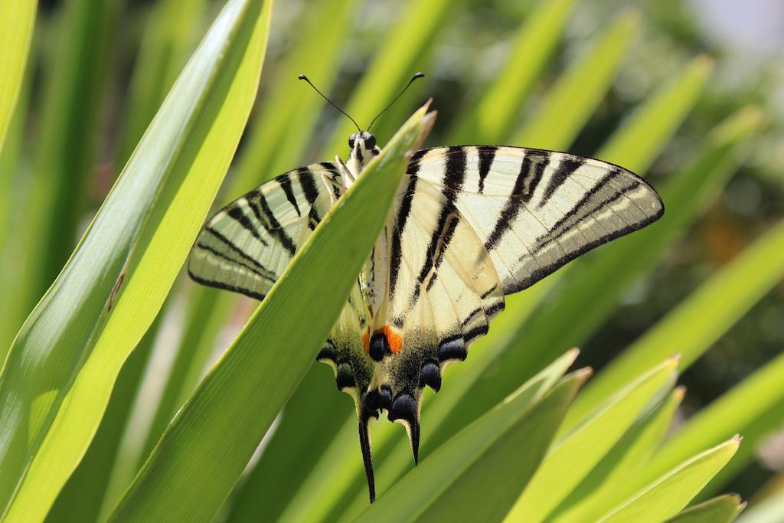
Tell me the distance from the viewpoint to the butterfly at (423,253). Its depth is about 16.6 centimetres.
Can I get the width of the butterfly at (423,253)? About 7.0 centimetres across.
